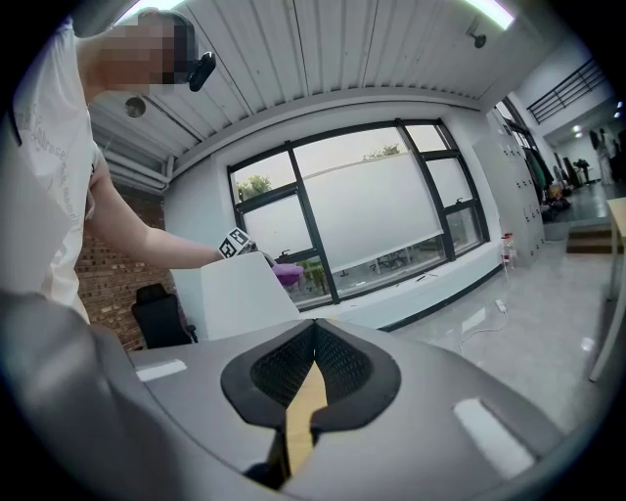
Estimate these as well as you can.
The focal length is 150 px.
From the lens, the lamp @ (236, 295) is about 24.0 centimetres away.
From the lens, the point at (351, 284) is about 177.7 centimetres away.
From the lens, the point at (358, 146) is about 176.8 centimetres away.
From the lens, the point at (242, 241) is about 41.4 centimetres away.
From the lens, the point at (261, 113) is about 139.4 centimetres away.
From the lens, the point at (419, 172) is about 170.2 centimetres away.
